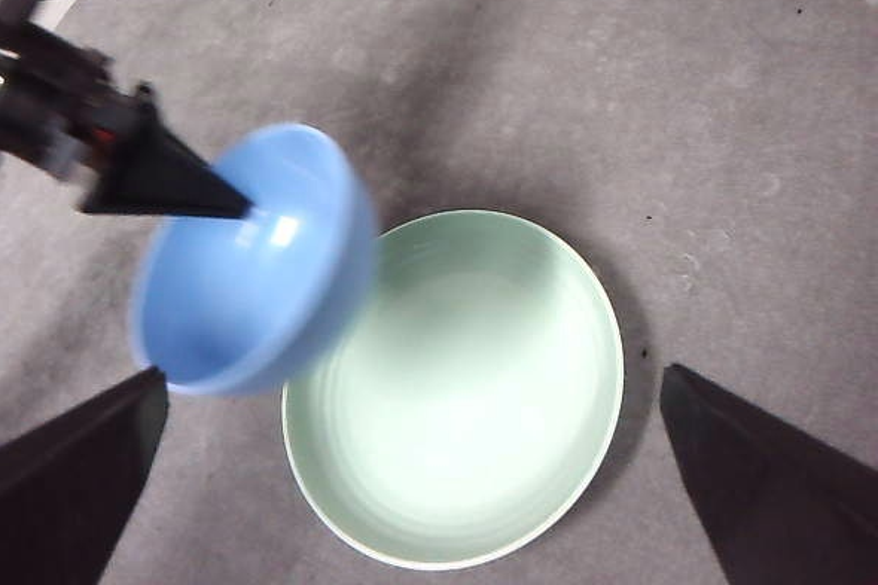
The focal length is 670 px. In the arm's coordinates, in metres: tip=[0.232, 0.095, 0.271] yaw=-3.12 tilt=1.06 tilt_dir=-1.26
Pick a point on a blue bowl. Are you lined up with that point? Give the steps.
Blue bowl: at (244, 298)
Going straight down, the gripper lands at: (650, 581)
Gap right in the image ≈ -0.180 m
Gap up in the image ≈ 0.139 m
Image right, in the arm's axes = (cos(yaw), sin(yaw)) = (cos(-3.12), sin(-3.12)) = (-1.000, -0.022)
Image up, in the arm's axes = (-sin(yaw), cos(yaw)) = (0.022, -1.000)
Move = gap right × image right + gap up × image up = -0.180 × (-1.000, -0.022) + 0.139 × (0.022, -1.000) = (0.183, -0.135) m
Target = tip + move = (0.232, 0.095) + (0.183, -0.135) = (0.415, -0.040) m
Length of the move = √(0.183² + (-0.135)²) = 0.227 m
Lined up (within 0.02 m)? 0.227 ≥ 0.02, so no
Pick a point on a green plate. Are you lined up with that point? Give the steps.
Green plate: at (456, 422)
Going straight down, the gripper lands at: (650, 581)
Gap right in the image ≈ -0.086 m
Gap up in the image ≈ 0.081 m
Image right, in the arm's axes = (cos(yaw), sin(yaw)) = (cos(-3.12), sin(-3.12)) = (-1.000, -0.022)
Image up, in the arm's axes = (-sin(yaw), cos(yaw)) = (0.022, -1.000)
Move = gap right × image right + gap up × image up = -0.086 × (-1.000, -0.022) + 0.081 × (0.022, -1.000) = (0.088, -0.079) m
Target = tip + move = (0.232, 0.095) + (0.088, -0.079) = (0.320, 0.016) m
Length of the move = √(0.088² + (-0.079)²) = 0.118 m
Lined up (within 0.02 m)? 0.118 ≥ 0.02, so no
